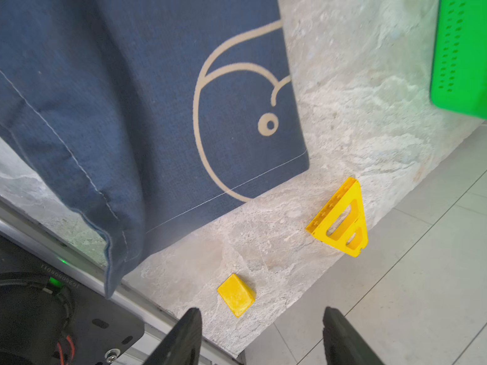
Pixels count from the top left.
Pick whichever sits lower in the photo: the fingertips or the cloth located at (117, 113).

the fingertips

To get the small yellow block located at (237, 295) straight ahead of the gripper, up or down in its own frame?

down

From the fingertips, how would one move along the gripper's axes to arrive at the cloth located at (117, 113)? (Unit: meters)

left by 0.097 m, up by 0.071 m, forward by 0.082 m

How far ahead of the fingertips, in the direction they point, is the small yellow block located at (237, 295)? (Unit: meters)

0.121 m

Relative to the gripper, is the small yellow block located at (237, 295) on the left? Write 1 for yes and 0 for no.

1

